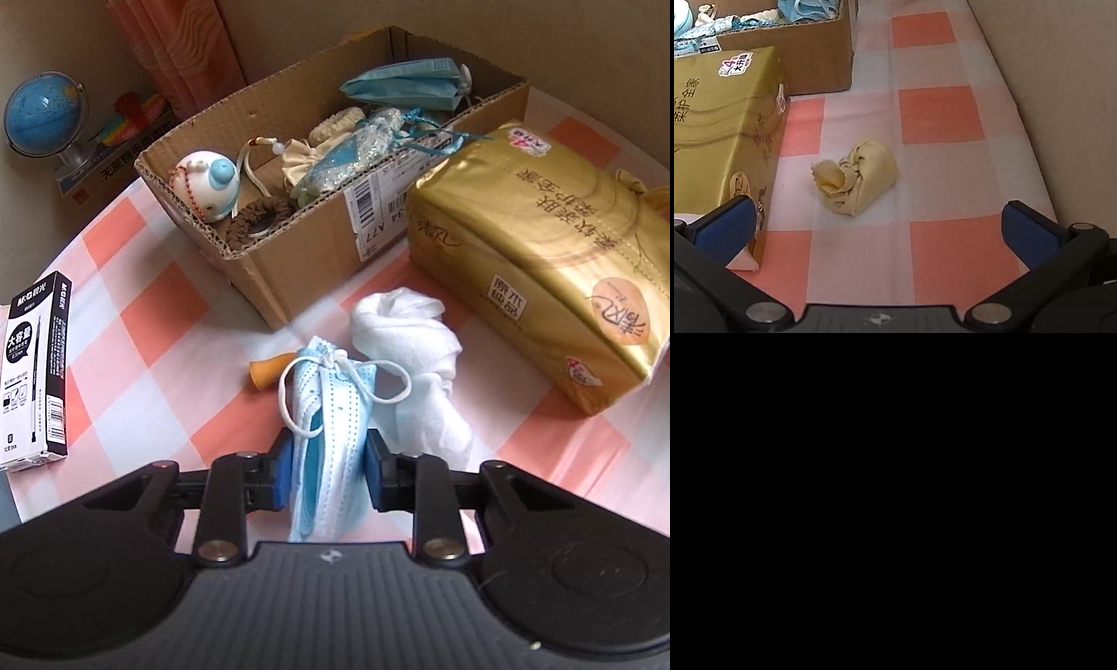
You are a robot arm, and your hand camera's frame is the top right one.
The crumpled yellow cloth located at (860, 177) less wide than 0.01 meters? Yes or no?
no
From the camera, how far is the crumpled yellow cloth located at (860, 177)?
0.205 meters
